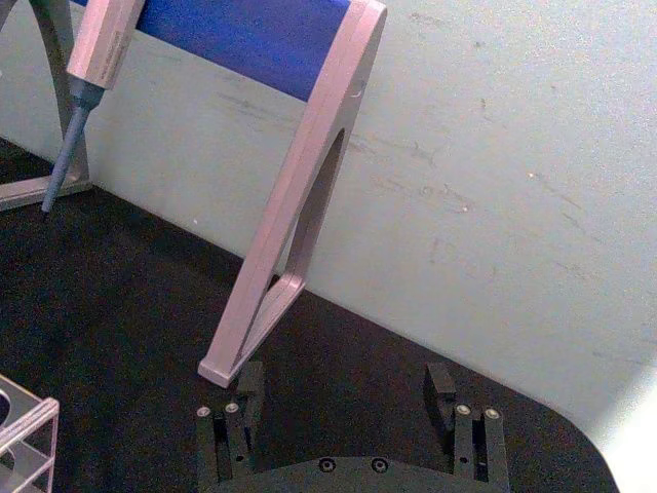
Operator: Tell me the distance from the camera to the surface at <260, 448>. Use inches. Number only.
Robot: 10.5
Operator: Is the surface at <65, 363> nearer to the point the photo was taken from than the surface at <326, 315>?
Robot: Yes.
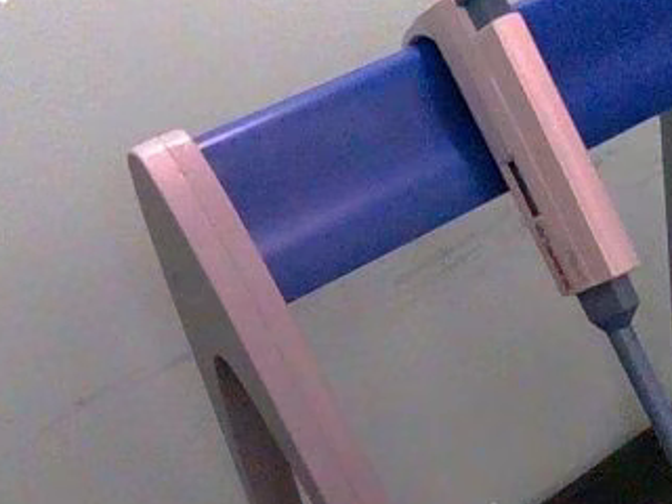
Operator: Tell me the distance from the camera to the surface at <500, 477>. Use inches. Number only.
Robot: 18.1
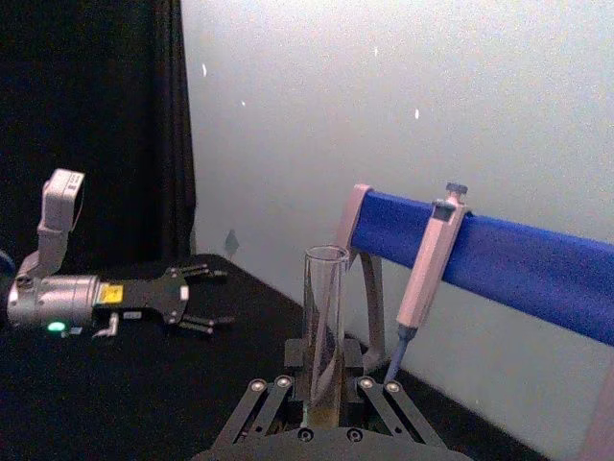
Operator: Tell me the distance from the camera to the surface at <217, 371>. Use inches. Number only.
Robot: 20.5
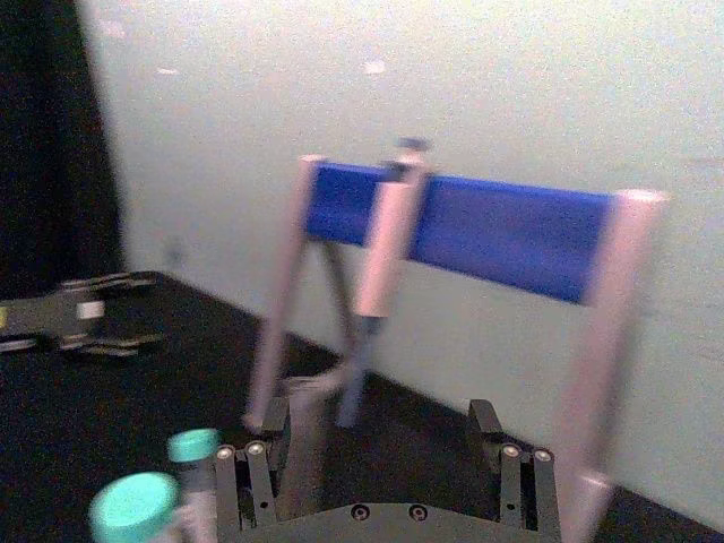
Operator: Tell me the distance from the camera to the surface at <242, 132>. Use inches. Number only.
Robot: 25.1
